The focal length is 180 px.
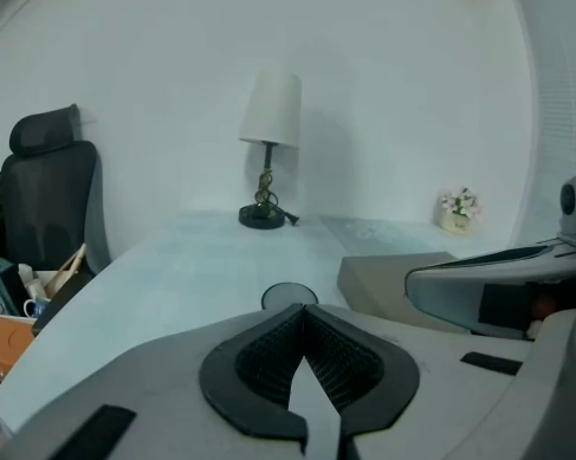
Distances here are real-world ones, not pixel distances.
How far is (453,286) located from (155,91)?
2.386ft

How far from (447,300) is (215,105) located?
1.984ft

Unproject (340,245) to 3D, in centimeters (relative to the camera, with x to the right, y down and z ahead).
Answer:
(11.8, 3.6, 39.6)

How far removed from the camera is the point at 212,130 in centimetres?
45.4

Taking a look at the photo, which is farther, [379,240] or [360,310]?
[379,240]

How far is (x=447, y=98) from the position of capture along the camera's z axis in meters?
0.44

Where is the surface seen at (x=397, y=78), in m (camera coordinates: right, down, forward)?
(0.369, -0.512, 0.420)

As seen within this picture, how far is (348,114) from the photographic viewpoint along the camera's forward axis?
470 mm

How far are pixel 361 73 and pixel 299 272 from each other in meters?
0.61

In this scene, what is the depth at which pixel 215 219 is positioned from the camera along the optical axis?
1.546ft

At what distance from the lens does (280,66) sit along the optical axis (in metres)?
0.40

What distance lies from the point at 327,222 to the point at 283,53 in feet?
1.74

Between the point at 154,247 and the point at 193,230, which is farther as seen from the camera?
the point at 193,230

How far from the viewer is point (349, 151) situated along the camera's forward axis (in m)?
0.52

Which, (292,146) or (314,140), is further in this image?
(314,140)

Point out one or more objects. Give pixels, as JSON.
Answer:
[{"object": "lamp", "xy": [269, 143]}]

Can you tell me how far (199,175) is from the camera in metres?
0.50

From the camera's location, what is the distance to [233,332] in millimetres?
75
